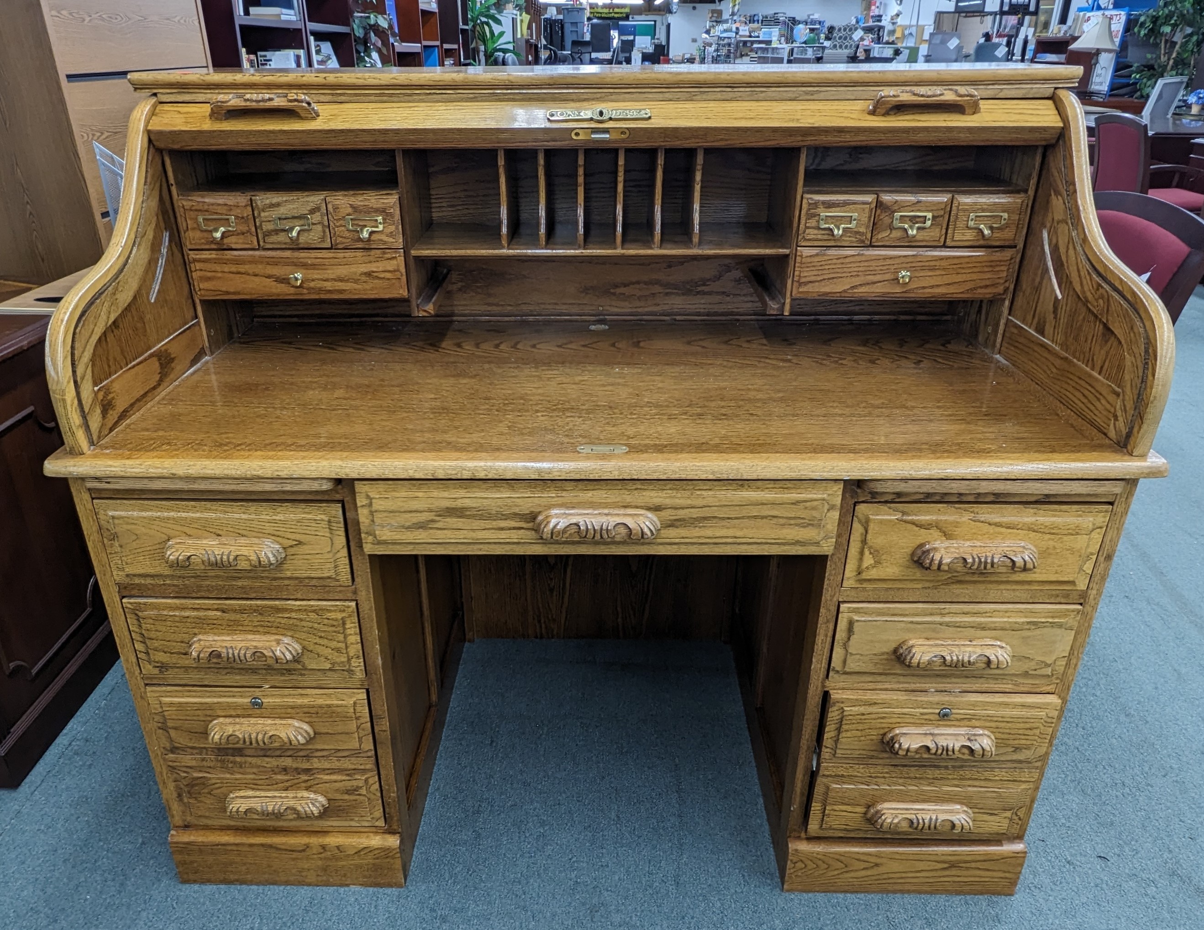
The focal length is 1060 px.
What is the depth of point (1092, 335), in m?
1.48
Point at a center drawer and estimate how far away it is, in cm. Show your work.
Location: (597, 517)
Edges: (363, 517), (836, 517)
Size in pixels = 836 - 363 = 473 px
Real size ≈ 63.8 cm
Distance from the camera = focal length × real size / size in pixels = 1060 × 63.8 / 473 = 143.0 cm
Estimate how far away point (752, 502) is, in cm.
142.1
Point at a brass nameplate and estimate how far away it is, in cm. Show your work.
Location: (596, 114)
Edges: (548, 116), (651, 113)
Size in pixels = √((651 - 548)² + (116 - 113)²) = 103 px
Real size ≈ 15.0 cm
Distance from the camera = focal length × real size / size in pixels = 1060 × 15.0 / 103 = 154.4 cm
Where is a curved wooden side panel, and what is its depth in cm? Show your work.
Location: (1086, 307)
Edges: (1054, 94), (1129, 452)
Size in pixels = √((1129 - 1054)² + (452 - 94)²) = 366 px
Real size ≈ 51.8 cm
Distance from the camera = focal length × real size / size in pixels = 1060 × 51.8 / 366 = 150.0 cm
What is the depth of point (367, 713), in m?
1.60
